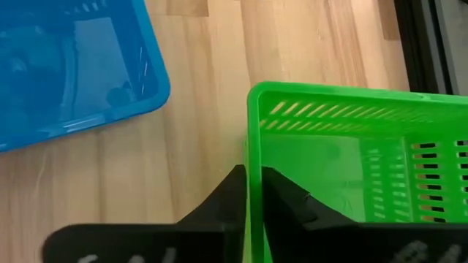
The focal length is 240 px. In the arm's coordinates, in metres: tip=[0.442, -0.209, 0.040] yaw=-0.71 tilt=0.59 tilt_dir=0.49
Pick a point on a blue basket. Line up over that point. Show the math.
Blue basket: pixel (83, 75)
Spot straight below the gripper: (233, 174)
Gap right in the image ~ -0.089 m
Gap up in the image ~ 0.055 m
Image right, in the arm's axes = (cos(yaw), sin(yaw)) = (cos(-0.71), sin(-0.71)) = (0.758, -0.652)
Image up, in the arm's axes = (-sin(yaw), cos(yaw)) = (0.652, 0.758)
Move = gap right * image right + gap up * image up = -0.089 * (0.758, -0.652) + 0.055 * (0.652, 0.758) = (-0.032, 0.100) m
Target = tip + move = (0.442, -0.209) + (-0.032, 0.100) = (0.410, -0.109) m
Distance to move = sqrt((-0.032)**2 + 0.100**2) = 0.105 m
Lined up to begin with (within 0.02 m)? 0.105 >= 0.02, so no
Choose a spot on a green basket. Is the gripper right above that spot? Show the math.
Green basket: pixel (368, 145)
Spot straight below the gripper: (233, 174)
Gap right in the image ~ 0.099 m
Gap up in the image ~ 0.021 m
Image right, in the arm's axes = (cos(yaw), sin(yaw)) = (cos(-0.71), sin(-0.71)) = (0.758, -0.652)
Image up, in the arm's axes = (-sin(yaw), cos(yaw)) = (0.652, 0.758)
Move = gap right * image right + gap up * image up = 0.099 * (0.758, -0.652) + 0.021 * (0.652, 0.758) = (0.089, -0.049) m
Target = tip + move = (0.442, -0.209) + (0.089, -0.049) = (0.531, -0.258) m
Distance to move = sqrt(0.089**2 + (-0.049)**2) = 0.102 m
Lined up (within 0.02 m)? 0.102 >= 0.02, so no
